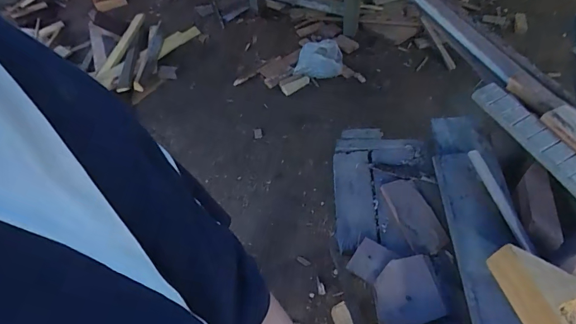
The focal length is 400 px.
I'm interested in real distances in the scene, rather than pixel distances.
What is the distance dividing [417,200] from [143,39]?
1943 mm

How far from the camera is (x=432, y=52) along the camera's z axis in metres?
1.873

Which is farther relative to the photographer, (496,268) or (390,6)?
(390,6)

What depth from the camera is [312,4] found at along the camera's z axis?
6.491ft

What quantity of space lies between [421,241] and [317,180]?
2.736 feet

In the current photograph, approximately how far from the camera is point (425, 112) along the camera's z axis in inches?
55.05

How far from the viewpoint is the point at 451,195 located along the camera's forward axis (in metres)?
0.539

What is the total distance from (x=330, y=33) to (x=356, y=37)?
167 millimetres

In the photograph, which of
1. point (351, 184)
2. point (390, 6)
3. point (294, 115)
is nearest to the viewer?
point (351, 184)

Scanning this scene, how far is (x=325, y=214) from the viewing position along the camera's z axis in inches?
51.47

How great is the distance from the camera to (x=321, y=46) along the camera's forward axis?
5.822 ft

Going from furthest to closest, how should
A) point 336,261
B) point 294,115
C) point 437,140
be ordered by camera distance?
point 294,115
point 336,261
point 437,140

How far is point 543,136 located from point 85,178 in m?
0.540

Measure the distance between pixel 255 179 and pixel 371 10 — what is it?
4.356 ft

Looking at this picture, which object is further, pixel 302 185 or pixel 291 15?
pixel 291 15

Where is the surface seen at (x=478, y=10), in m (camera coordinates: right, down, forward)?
(1.190, -0.949, 2.459)

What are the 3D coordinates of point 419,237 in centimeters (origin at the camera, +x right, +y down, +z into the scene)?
(18.8, 10.9, 56.1)

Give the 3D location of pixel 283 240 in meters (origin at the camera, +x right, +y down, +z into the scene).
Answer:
(-0.014, 0.257, 1.313)

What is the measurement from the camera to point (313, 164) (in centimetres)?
142.6

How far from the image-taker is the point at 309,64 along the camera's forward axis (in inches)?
69.82

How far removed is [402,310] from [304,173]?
941mm

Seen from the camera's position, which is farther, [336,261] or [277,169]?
[277,169]

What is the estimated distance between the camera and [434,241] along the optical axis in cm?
56.1
